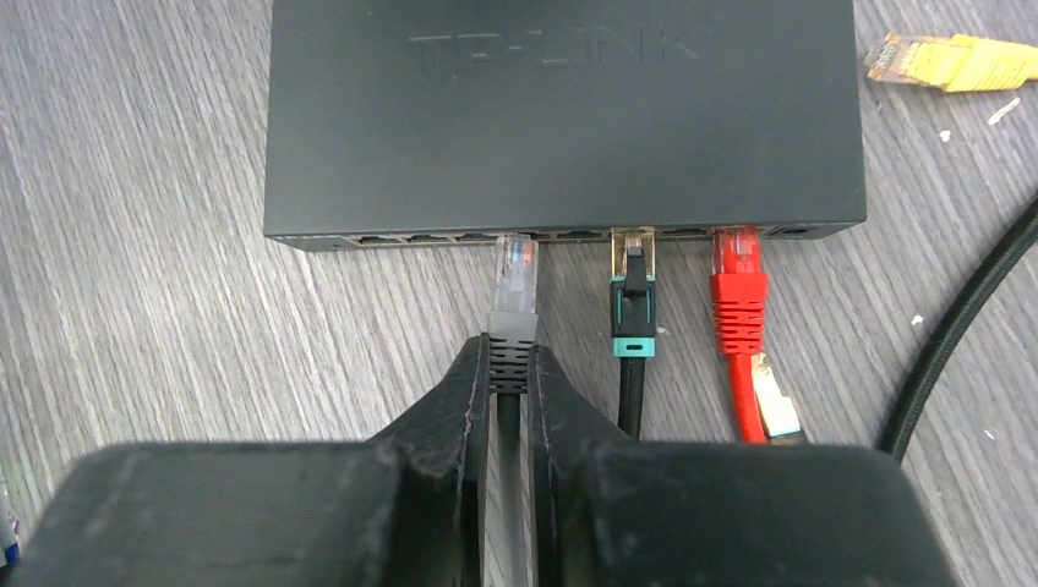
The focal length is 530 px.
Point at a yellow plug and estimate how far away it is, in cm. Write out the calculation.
Position in the image: (960, 64)
Edges: (951, 37), (951, 91)
Size in the image = 91 - 37 = 54 px
Physical size ≈ 1.4 cm
Distance from the camera = focal length * physical size / size in the image = 530 * 1.4 / 54 = 13.7 cm
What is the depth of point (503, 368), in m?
0.137
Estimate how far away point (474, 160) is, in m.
0.138
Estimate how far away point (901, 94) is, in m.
0.158
